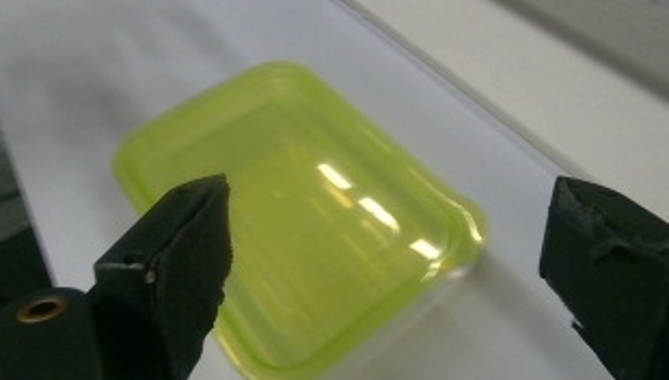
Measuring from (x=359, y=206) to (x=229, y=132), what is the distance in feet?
0.27

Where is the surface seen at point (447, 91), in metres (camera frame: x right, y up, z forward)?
(0.074, 0.064, 0.304)

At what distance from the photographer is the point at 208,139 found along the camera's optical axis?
258 mm

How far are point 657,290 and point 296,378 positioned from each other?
0.12 m

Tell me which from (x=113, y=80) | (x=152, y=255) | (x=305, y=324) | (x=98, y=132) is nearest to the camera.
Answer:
(x=152, y=255)

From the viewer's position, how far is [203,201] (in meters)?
0.08

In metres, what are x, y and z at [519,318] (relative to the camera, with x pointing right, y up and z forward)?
(0.085, -0.059, 0.216)

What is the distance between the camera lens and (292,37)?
0.35m

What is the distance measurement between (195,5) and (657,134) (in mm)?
338

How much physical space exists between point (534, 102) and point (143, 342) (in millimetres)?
264

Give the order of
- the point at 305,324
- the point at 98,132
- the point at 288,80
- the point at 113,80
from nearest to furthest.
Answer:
the point at 305,324 < the point at 288,80 < the point at 98,132 < the point at 113,80

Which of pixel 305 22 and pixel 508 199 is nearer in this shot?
pixel 508 199

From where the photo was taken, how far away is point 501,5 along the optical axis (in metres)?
0.33

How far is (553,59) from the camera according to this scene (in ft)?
0.96

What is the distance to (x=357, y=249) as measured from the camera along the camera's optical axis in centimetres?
24.1

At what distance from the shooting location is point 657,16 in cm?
31.1

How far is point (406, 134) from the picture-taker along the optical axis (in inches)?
11.23

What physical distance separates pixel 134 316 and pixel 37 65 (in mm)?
358

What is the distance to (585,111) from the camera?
268 mm

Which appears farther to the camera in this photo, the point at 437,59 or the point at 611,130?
the point at 437,59

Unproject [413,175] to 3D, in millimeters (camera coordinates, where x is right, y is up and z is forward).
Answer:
(38, 7, 224)

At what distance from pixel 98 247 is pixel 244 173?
0.288 feet
